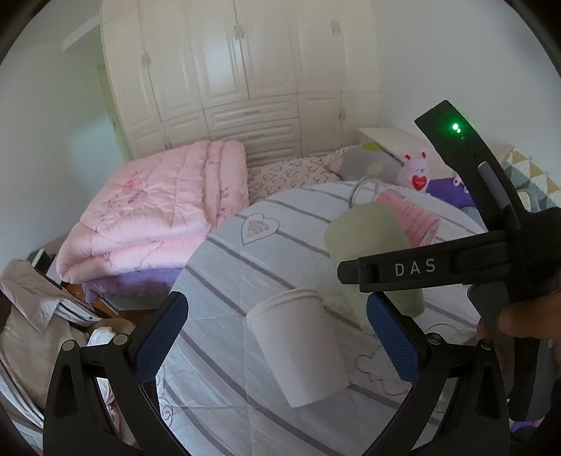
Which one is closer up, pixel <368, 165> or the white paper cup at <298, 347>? The white paper cup at <298, 347>.
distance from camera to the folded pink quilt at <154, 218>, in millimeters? Around 696 mm.
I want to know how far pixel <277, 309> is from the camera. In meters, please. Around 0.164 m.
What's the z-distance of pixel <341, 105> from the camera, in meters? Around 1.640 m.
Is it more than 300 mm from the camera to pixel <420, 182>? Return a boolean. True
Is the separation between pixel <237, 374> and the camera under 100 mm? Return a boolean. False
